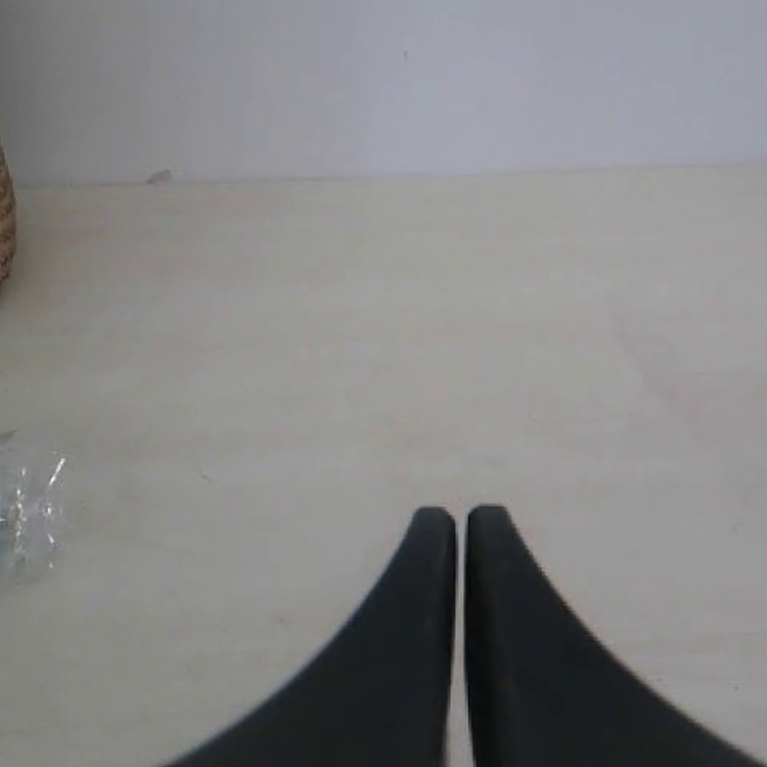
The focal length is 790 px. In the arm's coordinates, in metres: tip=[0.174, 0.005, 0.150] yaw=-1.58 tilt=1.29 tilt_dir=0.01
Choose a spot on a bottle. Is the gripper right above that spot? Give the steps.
Bottle: at (13, 512)
Where the gripper would land: below the image
Gap right in the image ≈ -0.207 m
Gap up in the image ≈ 0.165 m
Image right, in the arm's axes = (cos(yaw), sin(yaw)) = (cos(-1.58), sin(-1.58)) = (-0.009, -1.000)
Image up, in the arm's axes = (-sin(yaw), cos(yaw)) = (1.000, -0.009)
Move = gap right × image right + gap up × image up = -0.207 × (-0.009, -1.000) + 0.165 × (1.000, -0.009) = (0.167, 0.206) m
Goal = tip + move = (0.174, 0.005) + (0.167, 0.206) = (0.341, 0.211) m
Distance to move = √(0.167² + 0.206²) = 0.265 m
Lined up (within 0.02 m)? 0.265 ≥ 0.02, so no
